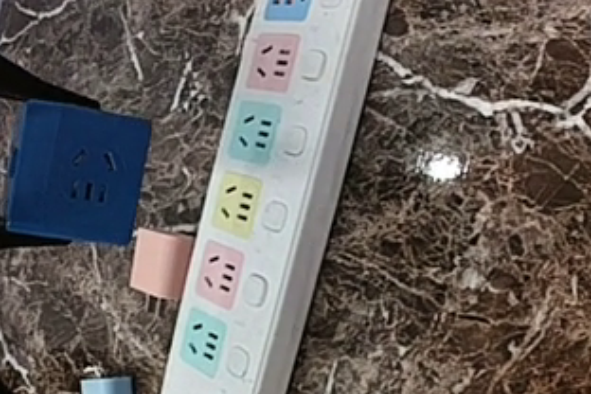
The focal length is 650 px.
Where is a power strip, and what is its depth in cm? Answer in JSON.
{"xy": [322, 0], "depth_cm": 33.0}
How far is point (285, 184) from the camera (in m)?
0.34
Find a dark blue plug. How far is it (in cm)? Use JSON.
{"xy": [78, 161], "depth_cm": 27.3}
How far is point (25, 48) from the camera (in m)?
0.65
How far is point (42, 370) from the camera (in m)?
0.57
